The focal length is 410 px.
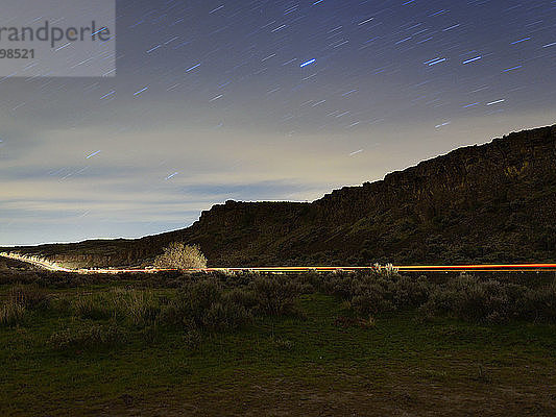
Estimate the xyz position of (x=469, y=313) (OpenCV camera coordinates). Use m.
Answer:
(5.22, 2.85, 11.31)

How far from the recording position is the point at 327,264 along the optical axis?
45.5 meters

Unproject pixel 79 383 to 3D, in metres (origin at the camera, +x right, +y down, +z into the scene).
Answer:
(-3.28, 2.89, 6.77)

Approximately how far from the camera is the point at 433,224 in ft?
148

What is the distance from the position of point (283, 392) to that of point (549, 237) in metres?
31.8

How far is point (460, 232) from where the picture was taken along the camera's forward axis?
40519mm

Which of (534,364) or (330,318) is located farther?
(330,318)

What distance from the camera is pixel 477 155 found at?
166 feet

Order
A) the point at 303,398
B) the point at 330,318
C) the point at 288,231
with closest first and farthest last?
the point at 303,398
the point at 330,318
the point at 288,231

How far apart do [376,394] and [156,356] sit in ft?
14.8

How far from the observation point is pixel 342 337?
406 inches

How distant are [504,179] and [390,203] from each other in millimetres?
17143

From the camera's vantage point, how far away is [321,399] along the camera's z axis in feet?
19.8

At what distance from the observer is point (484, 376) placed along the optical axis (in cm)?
696

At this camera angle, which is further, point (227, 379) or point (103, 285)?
point (103, 285)

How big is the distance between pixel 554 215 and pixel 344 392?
36326 mm

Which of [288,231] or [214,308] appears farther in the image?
[288,231]

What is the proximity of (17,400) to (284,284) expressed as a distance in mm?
9731

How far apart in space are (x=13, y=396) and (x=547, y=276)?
1832cm

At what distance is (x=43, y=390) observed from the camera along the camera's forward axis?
6357 millimetres

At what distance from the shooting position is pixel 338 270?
2686 centimetres

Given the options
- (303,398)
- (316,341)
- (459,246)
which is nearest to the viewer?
(303,398)

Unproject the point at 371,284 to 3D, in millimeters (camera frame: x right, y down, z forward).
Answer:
(3627, 2929, 16023)
